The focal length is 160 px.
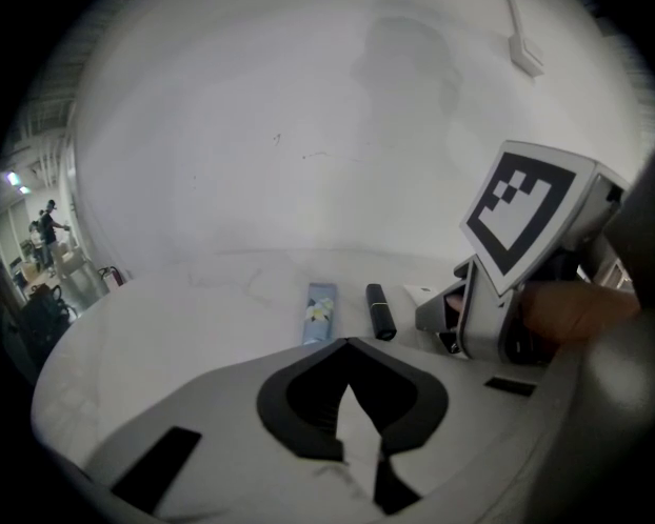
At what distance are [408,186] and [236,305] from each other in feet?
1.097

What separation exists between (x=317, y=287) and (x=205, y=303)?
0.148 metres

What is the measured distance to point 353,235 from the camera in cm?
31.1

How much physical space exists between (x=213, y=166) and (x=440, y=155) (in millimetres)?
452

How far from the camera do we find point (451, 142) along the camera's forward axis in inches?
7.94

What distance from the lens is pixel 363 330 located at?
159 millimetres

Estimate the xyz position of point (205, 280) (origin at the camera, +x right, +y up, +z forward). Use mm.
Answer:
(-187, -28, 213)

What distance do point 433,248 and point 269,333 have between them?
13.51 inches

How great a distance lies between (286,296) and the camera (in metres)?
0.200

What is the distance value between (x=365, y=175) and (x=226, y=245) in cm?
34.2

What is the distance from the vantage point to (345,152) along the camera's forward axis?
244mm

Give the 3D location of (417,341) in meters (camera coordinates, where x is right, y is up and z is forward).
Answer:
(0.097, -0.087, 0.146)

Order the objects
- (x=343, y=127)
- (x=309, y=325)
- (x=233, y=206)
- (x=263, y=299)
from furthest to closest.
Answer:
(x=233, y=206) > (x=343, y=127) > (x=263, y=299) > (x=309, y=325)

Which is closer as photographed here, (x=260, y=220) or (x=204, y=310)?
(x=204, y=310)

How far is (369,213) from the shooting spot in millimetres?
289

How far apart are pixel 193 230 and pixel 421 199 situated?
1.737 ft

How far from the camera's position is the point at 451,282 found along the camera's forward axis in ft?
0.790

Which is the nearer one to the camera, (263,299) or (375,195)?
(263,299)

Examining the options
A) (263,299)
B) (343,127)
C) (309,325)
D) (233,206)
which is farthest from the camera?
(233,206)

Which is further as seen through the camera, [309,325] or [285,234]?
[285,234]

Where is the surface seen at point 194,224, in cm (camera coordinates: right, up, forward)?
(-33.3, 9.2, 33.0)

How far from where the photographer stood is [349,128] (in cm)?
22.4

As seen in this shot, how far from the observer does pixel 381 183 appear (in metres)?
0.262
